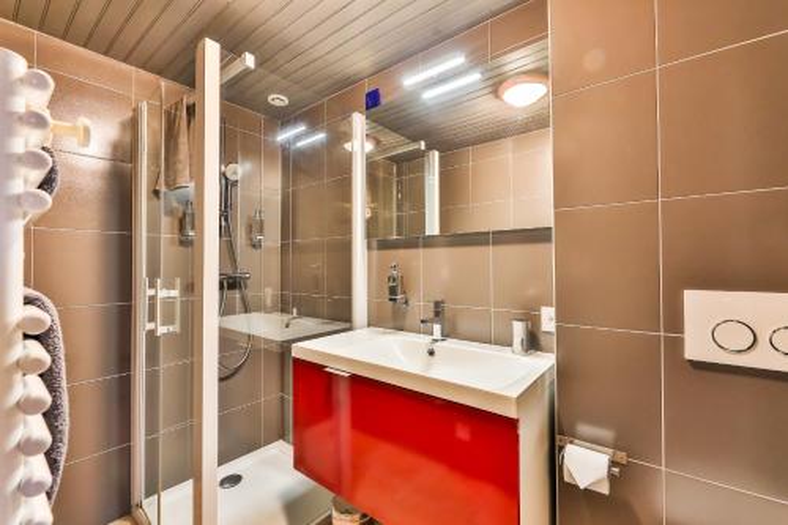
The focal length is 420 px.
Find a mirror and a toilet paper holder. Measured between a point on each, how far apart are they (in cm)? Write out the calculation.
Mirror: at (460, 144), depth ≈ 132.4 cm
Toilet paper holder: at (613, 454), depth ≈ 90.4 cm
Gap in the image plane ≈ 82.0 cm
Depth gap = 132.4 − 90.4 = 42.0 cm
Total distance = √(gap in the image plane² + depth gap²) = √(82.0² + 42.0²) = 92.1 cm
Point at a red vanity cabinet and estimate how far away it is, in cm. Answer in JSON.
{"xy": [404, 451], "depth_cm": 101.4}
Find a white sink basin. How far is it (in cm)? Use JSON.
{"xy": [438, 369], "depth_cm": 122.2}
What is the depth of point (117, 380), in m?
1.43
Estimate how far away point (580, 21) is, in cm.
95.6
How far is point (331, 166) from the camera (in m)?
1.68
